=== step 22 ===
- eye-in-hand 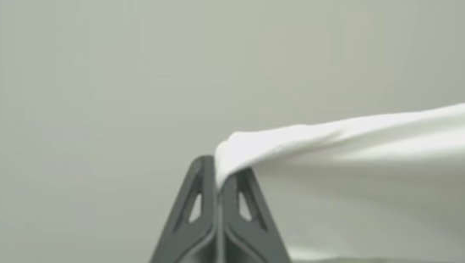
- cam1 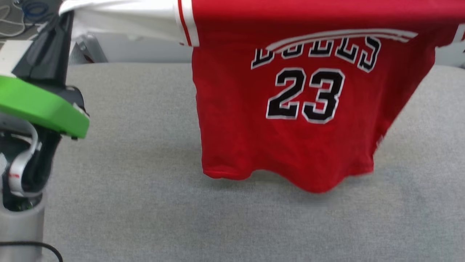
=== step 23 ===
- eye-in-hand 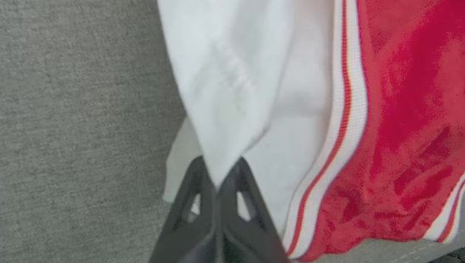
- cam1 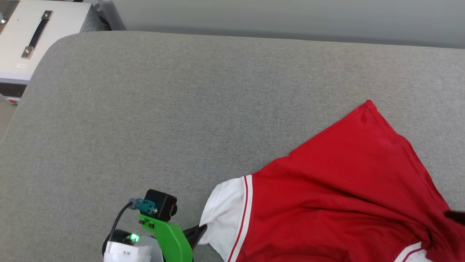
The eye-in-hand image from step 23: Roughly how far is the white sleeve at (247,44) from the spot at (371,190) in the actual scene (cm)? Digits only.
9.4
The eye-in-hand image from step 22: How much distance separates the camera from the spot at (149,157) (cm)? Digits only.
62.2
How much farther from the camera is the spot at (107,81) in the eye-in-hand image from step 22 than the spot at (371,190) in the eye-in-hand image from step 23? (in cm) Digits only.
40.3
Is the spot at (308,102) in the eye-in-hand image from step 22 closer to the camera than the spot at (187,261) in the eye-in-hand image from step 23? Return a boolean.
False
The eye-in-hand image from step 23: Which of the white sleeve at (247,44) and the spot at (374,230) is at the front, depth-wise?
white sleeve at (247,44)
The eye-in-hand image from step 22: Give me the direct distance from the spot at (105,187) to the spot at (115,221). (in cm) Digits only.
6.4
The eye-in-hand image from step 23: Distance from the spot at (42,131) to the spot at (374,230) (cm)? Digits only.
14.4
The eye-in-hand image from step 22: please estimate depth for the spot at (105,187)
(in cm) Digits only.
63.0
